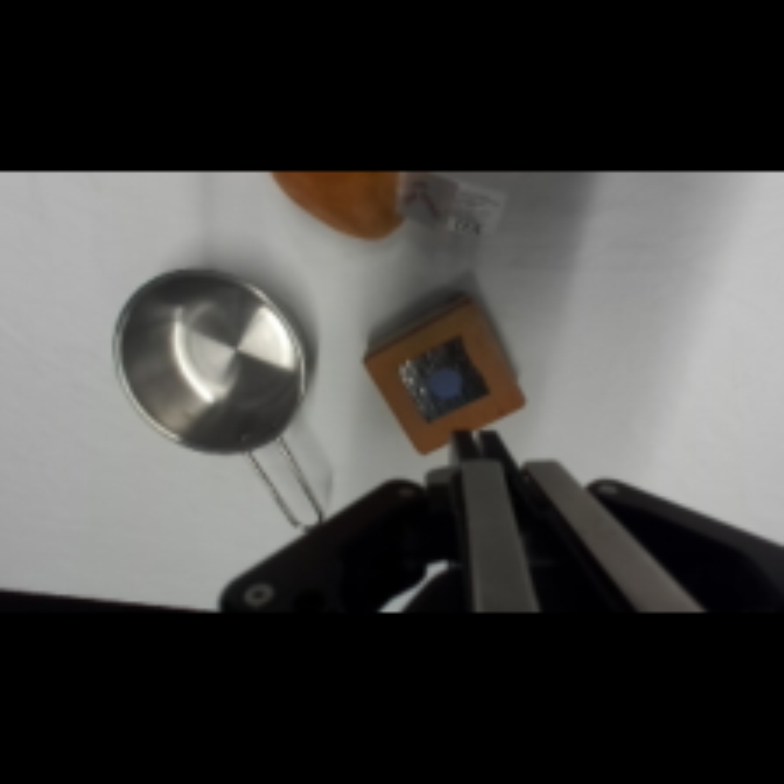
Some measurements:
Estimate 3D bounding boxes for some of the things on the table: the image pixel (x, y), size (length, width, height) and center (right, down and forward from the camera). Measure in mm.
1. stainless steel saucepan: [204, 358]; [186, 125, 47]; [-108, -7, 330] mm

